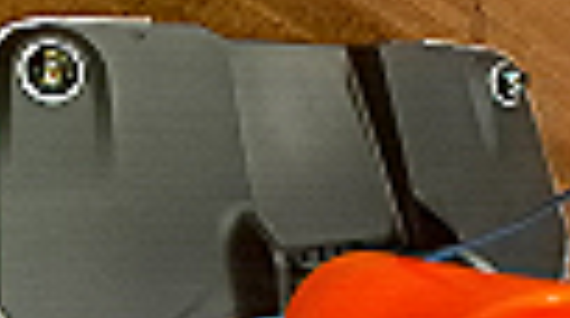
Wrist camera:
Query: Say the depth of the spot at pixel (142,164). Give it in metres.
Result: I'd say 0.432 metres.
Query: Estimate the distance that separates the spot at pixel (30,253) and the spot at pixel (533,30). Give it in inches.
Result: They're about 46.9 inches apart.
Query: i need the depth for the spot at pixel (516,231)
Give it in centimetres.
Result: The camera is 62.7 centimetres from the spot at pixel (516,231).
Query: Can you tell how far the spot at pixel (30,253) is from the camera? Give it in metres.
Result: That's 0.370 metres.
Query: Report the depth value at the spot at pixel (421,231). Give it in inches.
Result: Maybe 22.8 inches.
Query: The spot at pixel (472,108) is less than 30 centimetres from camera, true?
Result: Nope.
